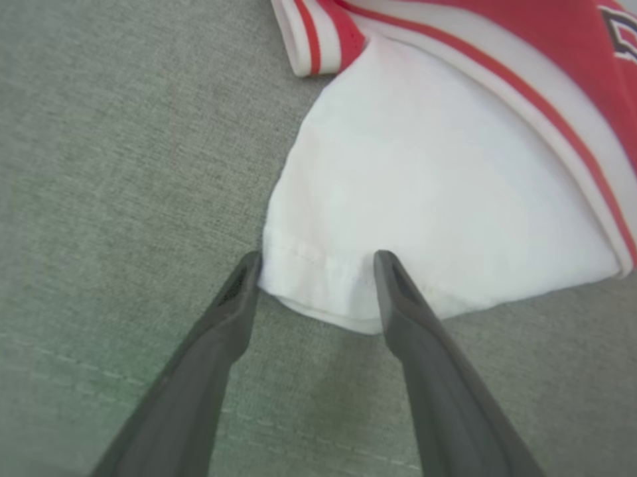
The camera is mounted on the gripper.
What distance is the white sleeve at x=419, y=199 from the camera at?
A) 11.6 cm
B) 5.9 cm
A
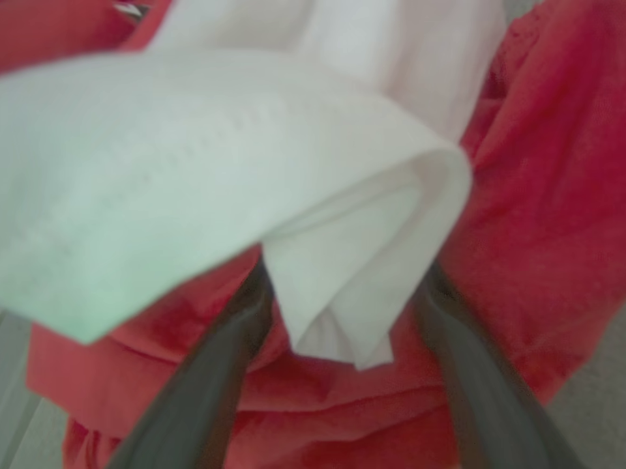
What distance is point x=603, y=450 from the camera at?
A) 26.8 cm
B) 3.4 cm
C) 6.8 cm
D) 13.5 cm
C
